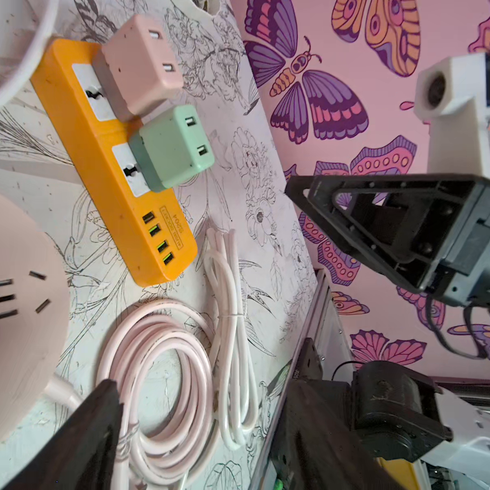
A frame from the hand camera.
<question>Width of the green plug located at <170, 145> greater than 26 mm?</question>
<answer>yes</answer>
